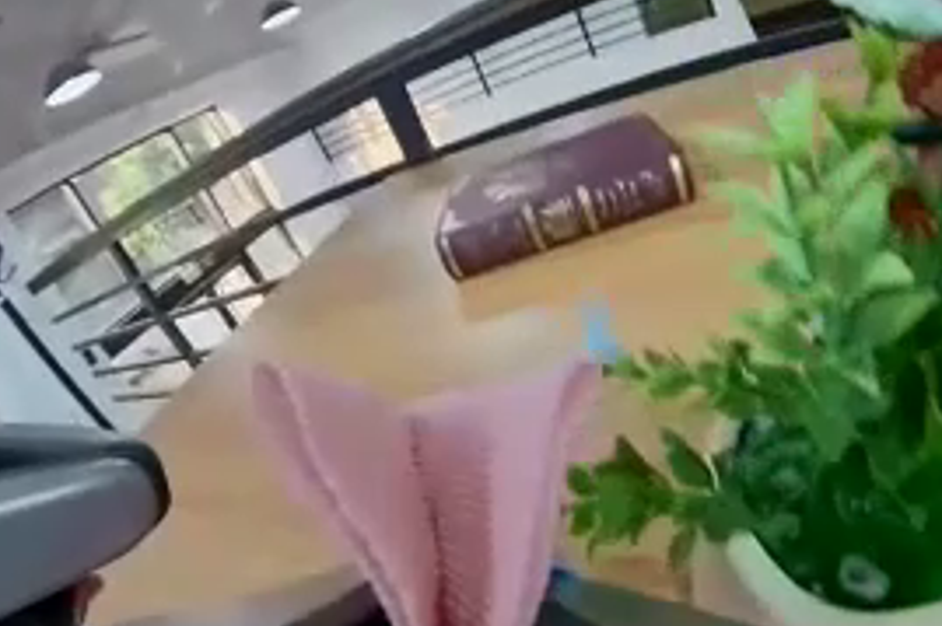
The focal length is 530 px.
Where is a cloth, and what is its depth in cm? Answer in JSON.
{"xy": [435, 529], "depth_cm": 9.2}
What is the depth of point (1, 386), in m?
2.399
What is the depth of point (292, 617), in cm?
7.6
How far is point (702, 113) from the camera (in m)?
0.580
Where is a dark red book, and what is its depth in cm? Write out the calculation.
Position in the image: (625, 169)
Opposite edges: (436, 235), (678, 151)
Size in pixels = √((678 - 436)² + (235 - 151)²) = 256 px
Actual size ≈ 21.4 cm
Depth = focal length × actual size / size in pixels = 530 × 21.4 / 256 = 44.3 cm
